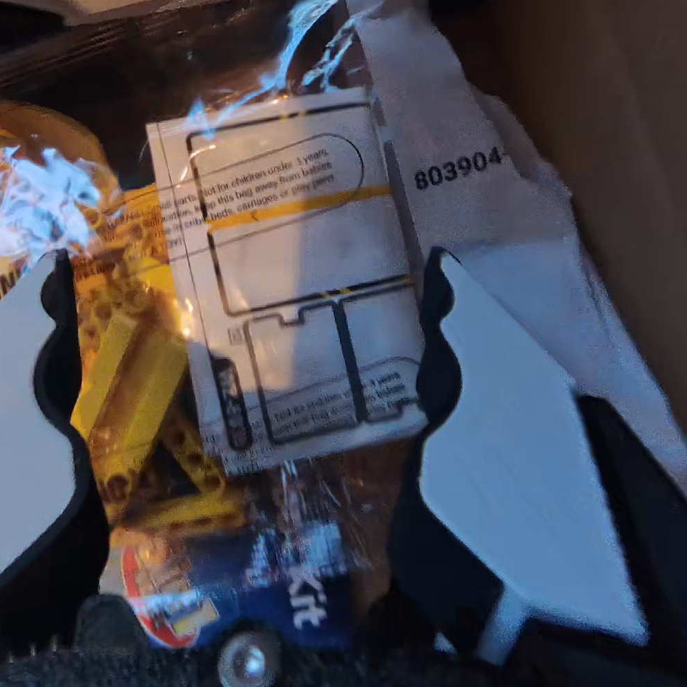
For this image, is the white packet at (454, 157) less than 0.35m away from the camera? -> Yes
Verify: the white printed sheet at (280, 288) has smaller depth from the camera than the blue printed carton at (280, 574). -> Yes
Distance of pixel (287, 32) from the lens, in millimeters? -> 146mm
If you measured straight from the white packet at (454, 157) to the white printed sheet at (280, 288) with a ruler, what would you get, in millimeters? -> 56mm
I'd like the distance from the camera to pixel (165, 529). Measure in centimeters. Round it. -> 16cm
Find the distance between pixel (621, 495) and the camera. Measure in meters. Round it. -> 0.08m
